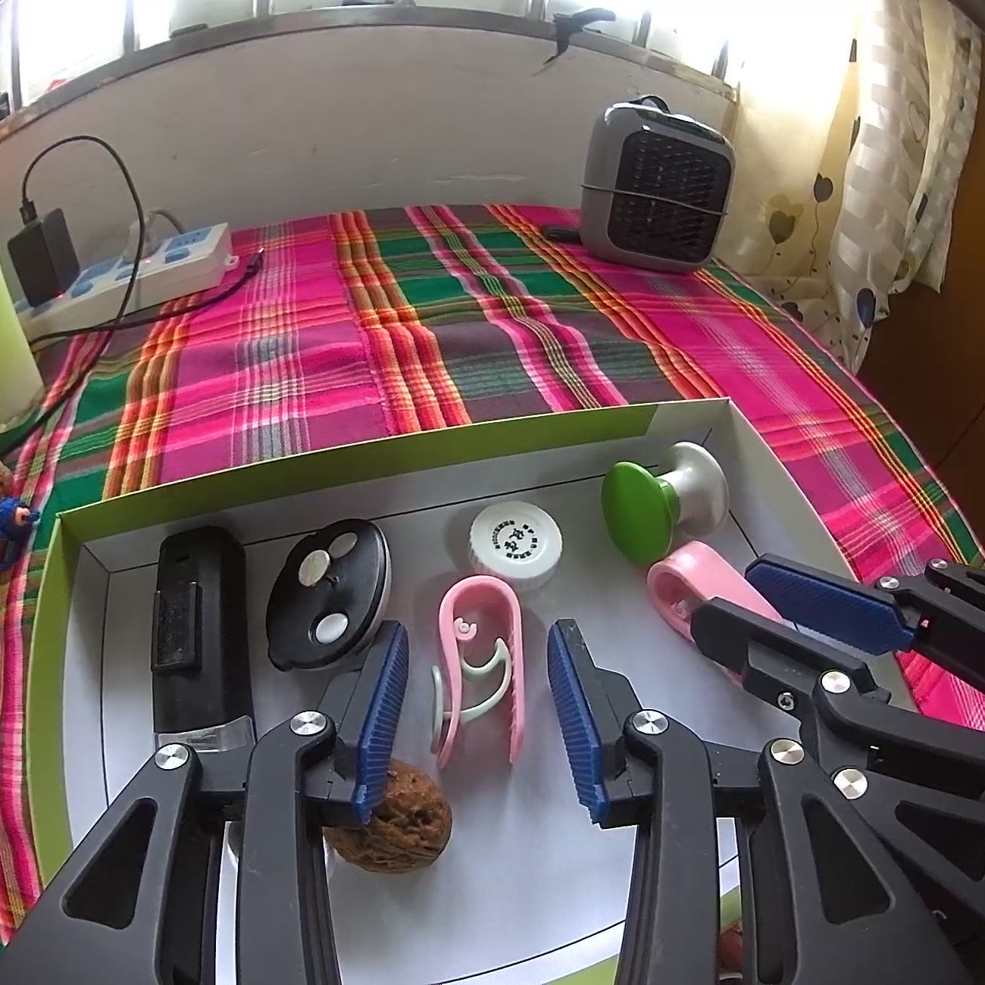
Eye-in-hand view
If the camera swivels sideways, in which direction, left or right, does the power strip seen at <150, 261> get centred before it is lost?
Left.
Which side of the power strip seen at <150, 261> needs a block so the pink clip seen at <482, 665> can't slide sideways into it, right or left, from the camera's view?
Right.
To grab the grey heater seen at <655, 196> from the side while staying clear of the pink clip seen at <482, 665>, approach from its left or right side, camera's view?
Right.
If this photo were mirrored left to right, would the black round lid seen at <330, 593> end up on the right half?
Yes.
